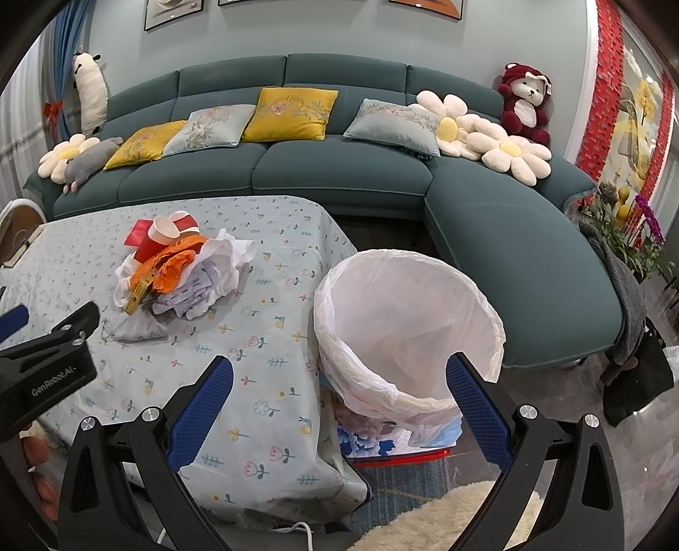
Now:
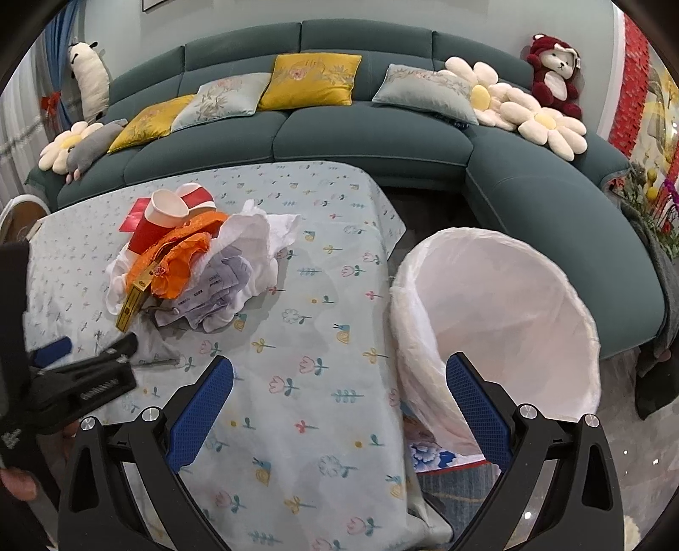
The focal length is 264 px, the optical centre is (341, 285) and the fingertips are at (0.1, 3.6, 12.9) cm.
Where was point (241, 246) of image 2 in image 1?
[215, 260]
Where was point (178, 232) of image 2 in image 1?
[172, 248]
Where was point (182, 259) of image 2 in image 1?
[176, 266]
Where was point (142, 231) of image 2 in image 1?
[145, 246]
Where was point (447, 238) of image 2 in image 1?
[366, 257]
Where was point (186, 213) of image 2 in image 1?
[178, 235]
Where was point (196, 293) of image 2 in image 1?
[183, 291]
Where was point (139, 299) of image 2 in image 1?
[143, 292]
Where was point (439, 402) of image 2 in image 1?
[337, 367]
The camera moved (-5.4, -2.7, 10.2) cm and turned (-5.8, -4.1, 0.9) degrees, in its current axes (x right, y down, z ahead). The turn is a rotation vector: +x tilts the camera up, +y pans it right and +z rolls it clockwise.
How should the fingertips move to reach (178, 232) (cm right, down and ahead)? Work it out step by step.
Match in image 1: (172, 248)
Lens distortion: too large to triangulate
Depth ~ 22.7 cm
Right of the camera ~ -16.6 cm
Down from the camera ~ -5.4 cm
Offset = (right, down, depth) - fingertips = (-16.6, -5.4, 22.7) - (0.1, 3.6, 12.9) = (-16.7, -9.0, 9.8) cm
Between the fingers? no
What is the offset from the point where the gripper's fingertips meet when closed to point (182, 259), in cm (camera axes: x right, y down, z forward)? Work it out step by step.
Match in image 1: (176, 266)
Lens distortion: too large to triangulate
Depth ~ 18.8 cm
Right of the camera ~ -13.0 cm
Down from the camera ~ -2.1 cm
Offset = (right, down, depth) - fingertips = (-13.0, -2.1, 18.8) - (0.1, 3.6, 12.9) = (-13.1, -5.7, 5.9) cm
Between the fingers? no
